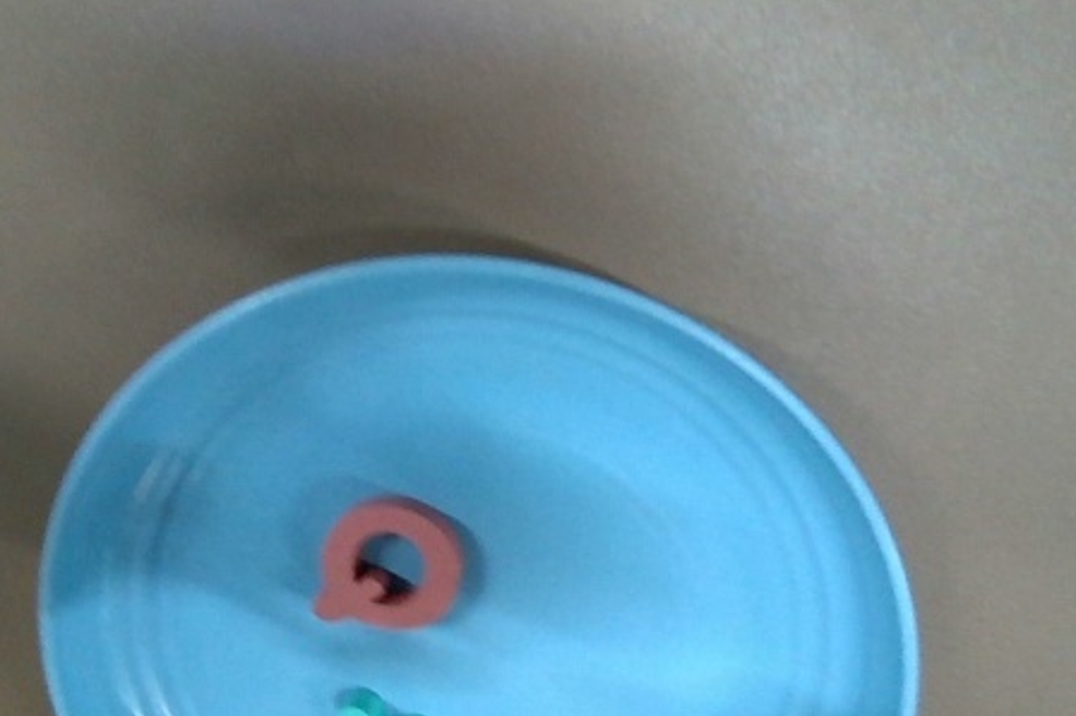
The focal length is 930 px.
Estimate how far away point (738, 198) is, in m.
0.19
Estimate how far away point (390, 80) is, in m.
0.19
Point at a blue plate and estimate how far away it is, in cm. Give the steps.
Pixel: (680, 621)
Edge pixels: (50, 540), (912, 606)
Size in the image = √((912 - 50)² + (606 - 540)²) = 865 px
Real size ≈ 18.5 cm
Depth = focal length · real size / size in the image = 930 · 18.5 / 865 = 19.9 cm
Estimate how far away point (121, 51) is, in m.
0.19
